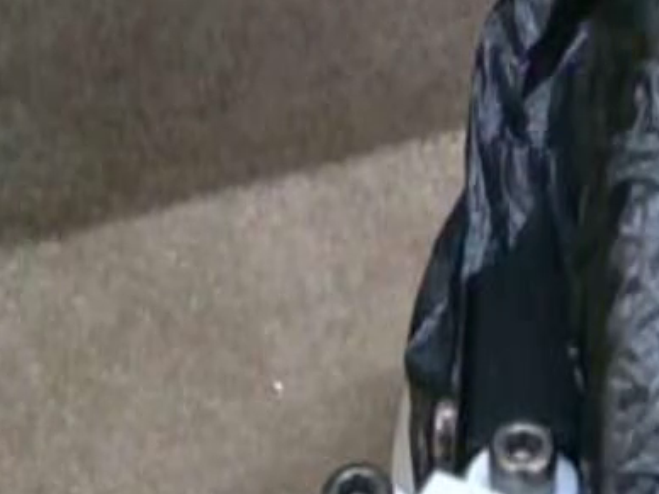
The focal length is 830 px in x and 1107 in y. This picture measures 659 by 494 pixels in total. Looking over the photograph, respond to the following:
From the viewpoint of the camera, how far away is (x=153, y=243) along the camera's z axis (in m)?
0.464

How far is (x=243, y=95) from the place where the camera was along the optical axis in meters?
0.503

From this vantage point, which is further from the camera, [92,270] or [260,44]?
[260,44]

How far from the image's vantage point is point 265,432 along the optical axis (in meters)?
0.435

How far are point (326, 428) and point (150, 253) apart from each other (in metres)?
0.115

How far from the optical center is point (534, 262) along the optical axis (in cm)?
11.2

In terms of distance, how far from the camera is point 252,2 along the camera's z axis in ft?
1.732

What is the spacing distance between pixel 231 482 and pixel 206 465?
0.045 feet

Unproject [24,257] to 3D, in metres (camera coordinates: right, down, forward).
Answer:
(-0.147, 0.004, 0.453)

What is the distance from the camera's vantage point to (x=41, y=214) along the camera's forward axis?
0.462 metres

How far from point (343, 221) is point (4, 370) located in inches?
6.91

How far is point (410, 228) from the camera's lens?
0.486m

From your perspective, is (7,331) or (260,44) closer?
(7,331)

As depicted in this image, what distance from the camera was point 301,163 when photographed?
49.3cm

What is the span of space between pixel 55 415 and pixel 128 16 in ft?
0.594

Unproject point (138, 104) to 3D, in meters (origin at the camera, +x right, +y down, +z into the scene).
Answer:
(-0.102, -0.059, 0.492)

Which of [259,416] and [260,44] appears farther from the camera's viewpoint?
[260,44]

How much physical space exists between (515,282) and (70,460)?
34.6 centimetres

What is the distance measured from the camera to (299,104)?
1.661 ft

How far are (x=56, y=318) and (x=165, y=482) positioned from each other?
0.083m

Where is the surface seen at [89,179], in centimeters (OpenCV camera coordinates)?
(-12.2, -2.7, 47.3)
